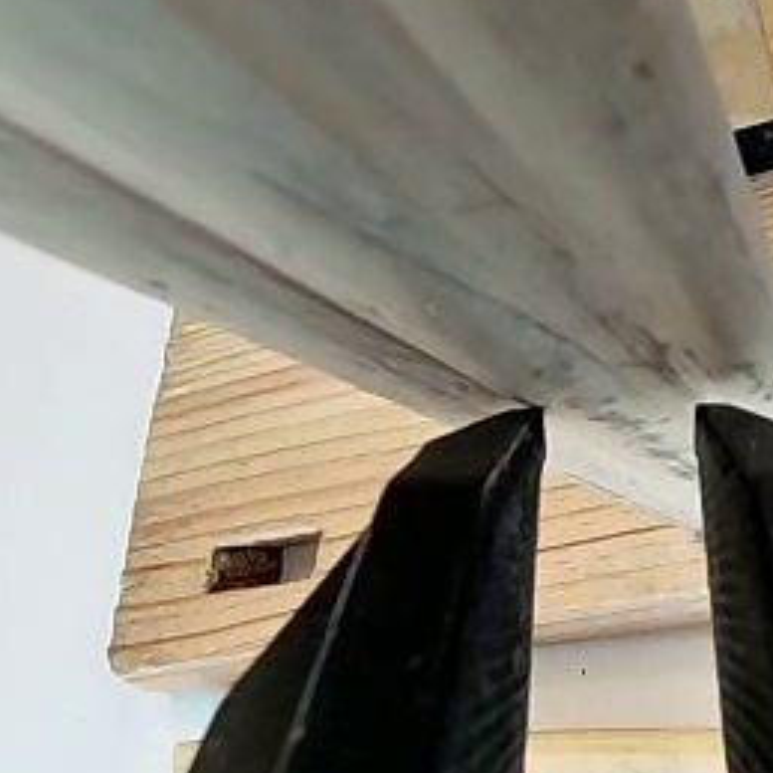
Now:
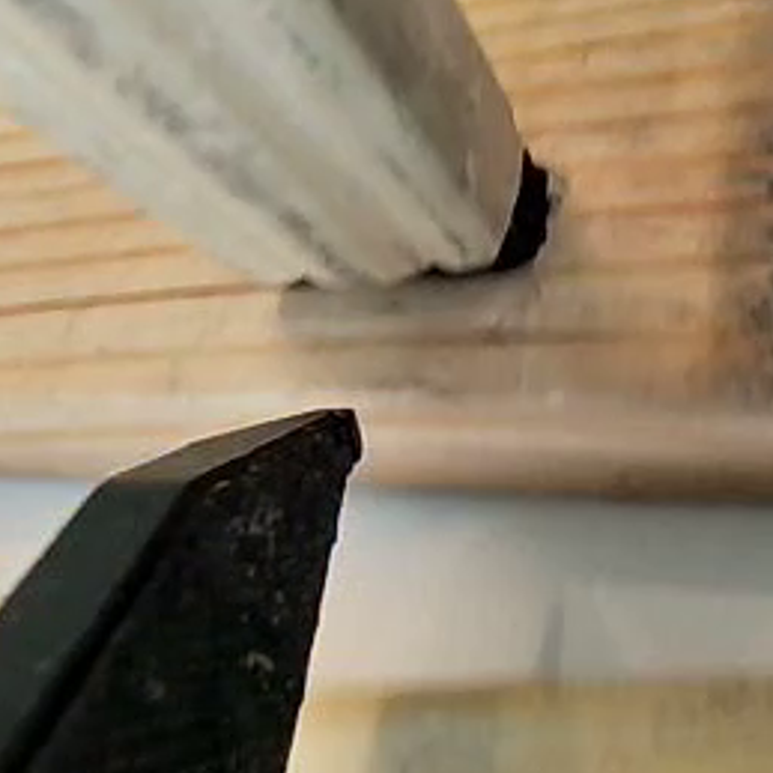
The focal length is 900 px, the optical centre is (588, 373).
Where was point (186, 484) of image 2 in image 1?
on the gripper
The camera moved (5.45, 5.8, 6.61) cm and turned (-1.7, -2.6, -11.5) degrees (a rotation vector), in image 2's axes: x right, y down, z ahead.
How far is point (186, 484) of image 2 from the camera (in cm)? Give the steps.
Match in image 1: it moves with the camera, so can't triangulate
Depth by eye: about 7.1 cm
